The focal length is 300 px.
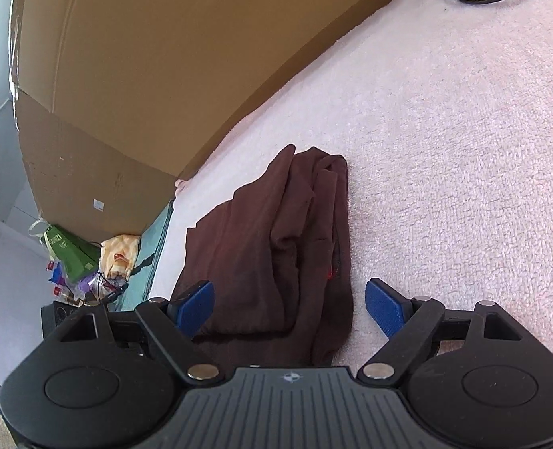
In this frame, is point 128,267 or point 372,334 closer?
point 372,334

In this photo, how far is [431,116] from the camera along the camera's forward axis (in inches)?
6.67

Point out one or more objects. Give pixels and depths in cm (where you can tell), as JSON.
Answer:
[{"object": "green bag", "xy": [70, 251], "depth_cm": 125.5}, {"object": "teal cloth", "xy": [152, 257]}]

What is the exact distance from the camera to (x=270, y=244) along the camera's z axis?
0.592 ft

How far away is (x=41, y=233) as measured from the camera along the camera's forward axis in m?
1.210

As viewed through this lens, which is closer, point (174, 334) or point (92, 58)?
point (174, 334)

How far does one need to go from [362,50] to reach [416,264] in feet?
0.844

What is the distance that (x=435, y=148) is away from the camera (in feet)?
0.519

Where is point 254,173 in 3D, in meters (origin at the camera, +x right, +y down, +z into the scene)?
(-0.029, -0.064, 0.377)

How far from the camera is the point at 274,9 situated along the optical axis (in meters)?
0.317

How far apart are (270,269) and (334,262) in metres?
0.040

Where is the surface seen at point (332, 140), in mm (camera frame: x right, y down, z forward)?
(50, -76, 258)

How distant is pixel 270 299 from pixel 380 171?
0.371 feet

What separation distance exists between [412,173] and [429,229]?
1.64 inches

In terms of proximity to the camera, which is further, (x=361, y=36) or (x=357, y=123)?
(x=361, y=36)

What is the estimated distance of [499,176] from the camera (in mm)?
116

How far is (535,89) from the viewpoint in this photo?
105 mm

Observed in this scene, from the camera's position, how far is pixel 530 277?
0.287ft
